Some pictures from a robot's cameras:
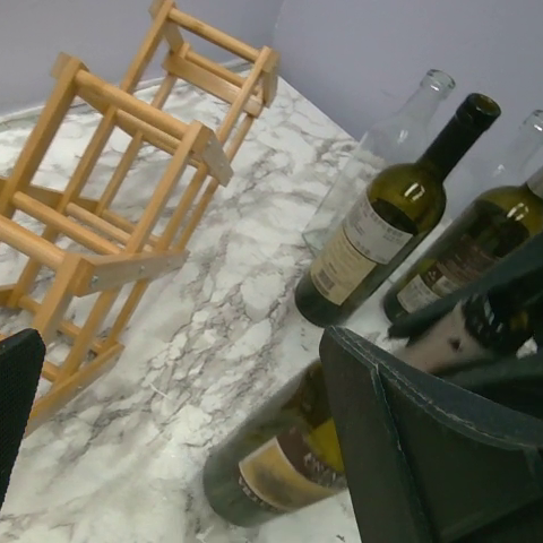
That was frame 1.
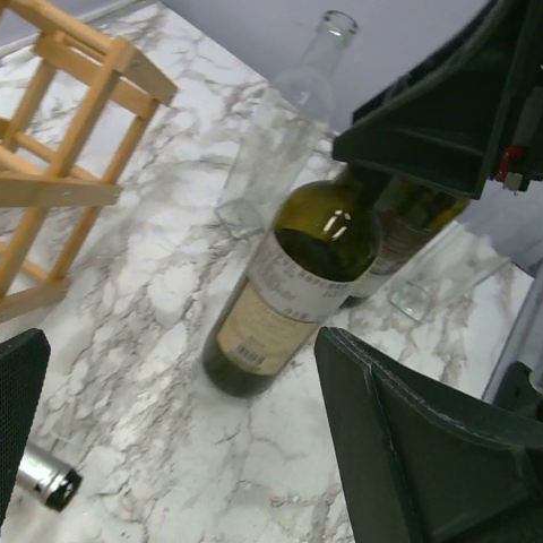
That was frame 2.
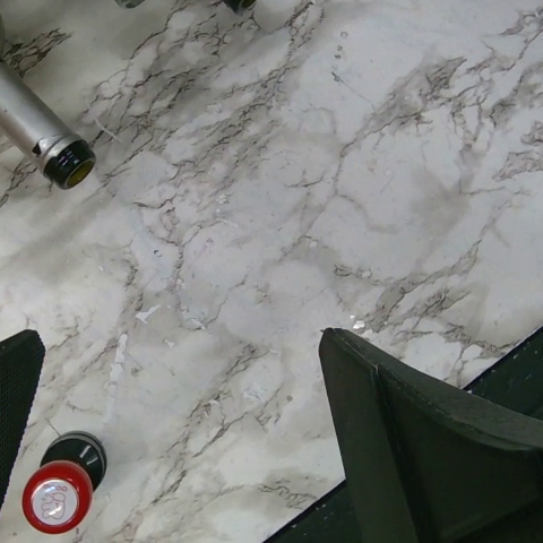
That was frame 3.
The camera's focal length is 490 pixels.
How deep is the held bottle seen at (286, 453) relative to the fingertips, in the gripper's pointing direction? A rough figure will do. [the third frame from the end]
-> 0.03 meters.
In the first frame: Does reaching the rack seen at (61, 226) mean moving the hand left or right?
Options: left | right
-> left
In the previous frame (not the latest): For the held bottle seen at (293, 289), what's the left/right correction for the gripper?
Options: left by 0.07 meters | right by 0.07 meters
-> right by 0.07 meters
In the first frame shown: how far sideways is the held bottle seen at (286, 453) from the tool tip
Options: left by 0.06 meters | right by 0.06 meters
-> right by 0.06 meters
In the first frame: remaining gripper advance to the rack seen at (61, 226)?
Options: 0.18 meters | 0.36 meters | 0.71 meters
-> 0.18 meters
